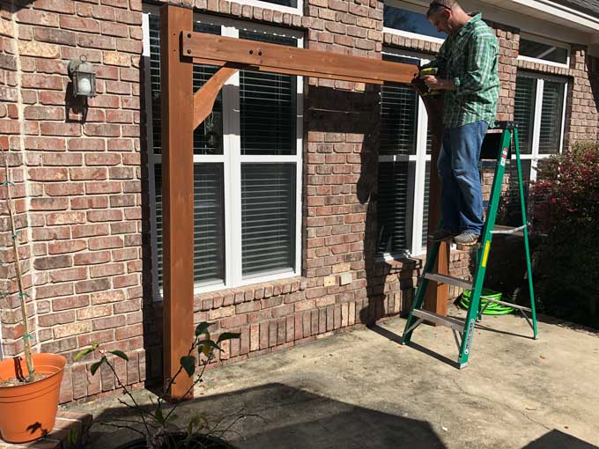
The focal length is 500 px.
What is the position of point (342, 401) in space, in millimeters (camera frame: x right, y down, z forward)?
(295, 1226, 3475)

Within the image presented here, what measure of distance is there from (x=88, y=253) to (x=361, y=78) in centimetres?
243

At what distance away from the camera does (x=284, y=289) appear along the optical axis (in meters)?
4.31

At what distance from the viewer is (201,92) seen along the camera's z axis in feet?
10.7

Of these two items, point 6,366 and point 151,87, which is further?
point 151,87

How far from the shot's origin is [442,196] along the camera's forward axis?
14.4 feet

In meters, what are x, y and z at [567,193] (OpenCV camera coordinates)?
(2.86, -0.33, 5.37)

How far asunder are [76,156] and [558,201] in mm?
4775

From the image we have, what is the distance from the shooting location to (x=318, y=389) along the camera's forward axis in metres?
3.65

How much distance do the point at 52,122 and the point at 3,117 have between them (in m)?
0.27

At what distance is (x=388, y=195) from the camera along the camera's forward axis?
204 inches

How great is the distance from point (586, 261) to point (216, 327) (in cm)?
394

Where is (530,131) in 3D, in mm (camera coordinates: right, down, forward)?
(2996, -1204, 6520)

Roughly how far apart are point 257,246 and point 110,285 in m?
1.28

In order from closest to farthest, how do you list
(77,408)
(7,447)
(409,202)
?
(7,447) → (77,408) → (409,202)

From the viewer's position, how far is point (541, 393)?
3.66 metres

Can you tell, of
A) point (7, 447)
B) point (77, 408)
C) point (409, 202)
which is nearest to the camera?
point (7, 447)

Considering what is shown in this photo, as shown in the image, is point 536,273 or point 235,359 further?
point 536,273

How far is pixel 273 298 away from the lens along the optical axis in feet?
14.0

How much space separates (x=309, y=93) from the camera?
425 centimetres

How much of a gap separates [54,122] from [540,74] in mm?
5779

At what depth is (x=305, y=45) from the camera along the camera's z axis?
423 centimetres

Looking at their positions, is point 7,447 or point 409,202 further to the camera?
point 409,202
